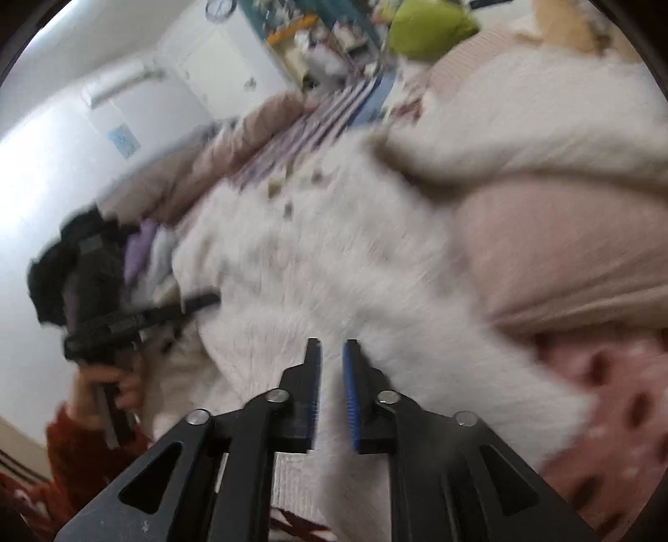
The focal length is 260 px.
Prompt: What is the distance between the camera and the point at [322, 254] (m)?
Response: 0.180 m.

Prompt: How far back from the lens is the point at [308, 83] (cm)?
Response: 225.7 cm.

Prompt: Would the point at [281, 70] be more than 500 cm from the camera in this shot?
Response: Nope.

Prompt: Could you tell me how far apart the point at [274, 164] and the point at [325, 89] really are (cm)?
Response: 145.1 cm.

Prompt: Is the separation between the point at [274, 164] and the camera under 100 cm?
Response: Yep.

